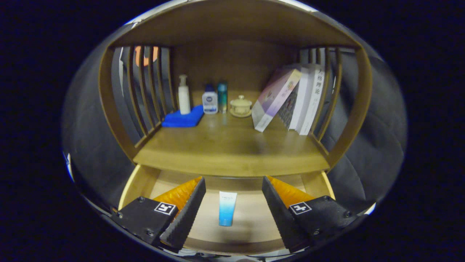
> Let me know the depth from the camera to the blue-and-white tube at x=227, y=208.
About 23cm.
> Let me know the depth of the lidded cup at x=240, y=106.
About 40cm.
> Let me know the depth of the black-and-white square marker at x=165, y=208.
About 6cm.
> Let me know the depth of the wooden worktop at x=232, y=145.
About 30cm.
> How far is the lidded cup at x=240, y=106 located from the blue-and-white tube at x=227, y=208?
37cm or so.
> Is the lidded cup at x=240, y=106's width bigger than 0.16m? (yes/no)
No.
